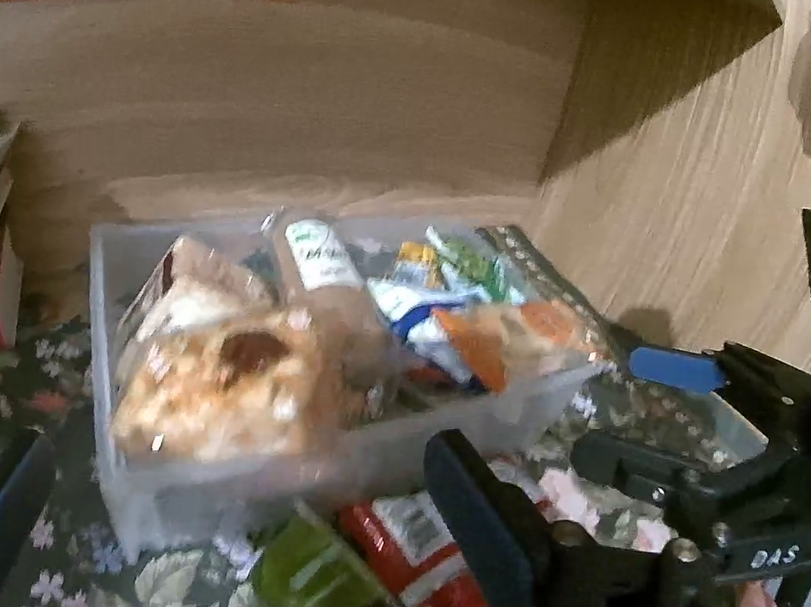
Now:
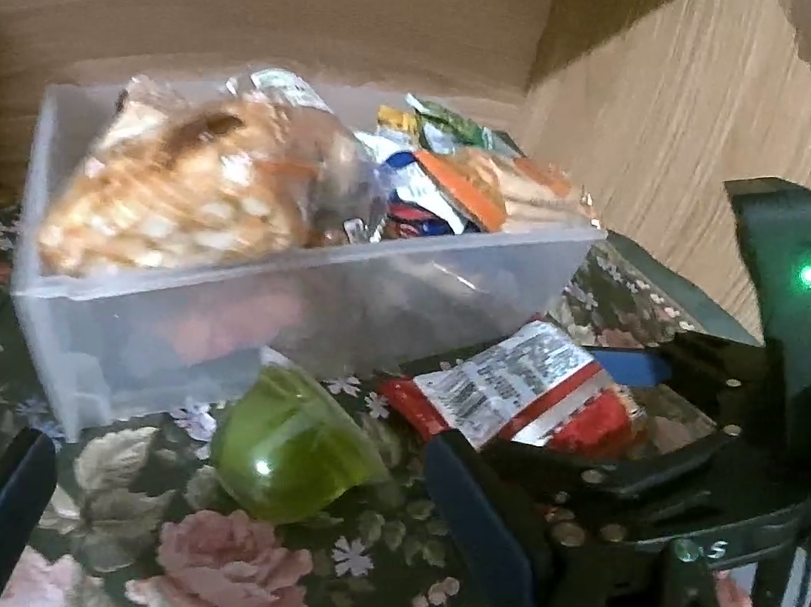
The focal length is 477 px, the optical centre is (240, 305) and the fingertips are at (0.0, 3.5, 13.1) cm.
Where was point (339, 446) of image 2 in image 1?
[353, 579]
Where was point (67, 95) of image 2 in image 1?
[112, 238]
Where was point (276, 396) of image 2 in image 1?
[304, 541]
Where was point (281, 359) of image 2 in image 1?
[310, 513]
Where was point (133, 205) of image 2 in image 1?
[196, 417]
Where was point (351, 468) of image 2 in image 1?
[362, 594]
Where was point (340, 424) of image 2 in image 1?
[354, 564]
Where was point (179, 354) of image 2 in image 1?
[223, 501]
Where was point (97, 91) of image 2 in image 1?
[140, 231]
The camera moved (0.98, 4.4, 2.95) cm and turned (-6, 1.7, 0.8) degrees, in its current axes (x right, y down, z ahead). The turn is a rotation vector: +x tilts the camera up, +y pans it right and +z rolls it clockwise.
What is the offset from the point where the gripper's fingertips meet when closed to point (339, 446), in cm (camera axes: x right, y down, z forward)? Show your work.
Match in image 1: (353, 579)
Lens distortion: too large to triangulate
Estimated depth ~ 12.5 cm
Right of the camera ~ 2.7 cm
Down from the camera ~ 3.9 cm
Offset = (right, down, depth) - fingertips = (2.7, 3.9, 12.5) - (0.0, 3.5, 13.1) = (2.7, 0.4, -0.6) cm
Between the fingers? maybe
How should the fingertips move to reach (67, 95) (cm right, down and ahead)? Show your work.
Match in image 1: (112, 238)
Lens distortion: too large to triangulate
Estimated depth ~ 21.6 cm
Right of the camera ~ -8.9 cm
Down from the camera ~ -10.8 cm
Offset = (right, down, depth) - fingertips = (-8.9, -10.8, 21.6) - (0.0, 3.5, 13.1) = (-8.9, -14.3, 8.5) cm
Between the fingers? no
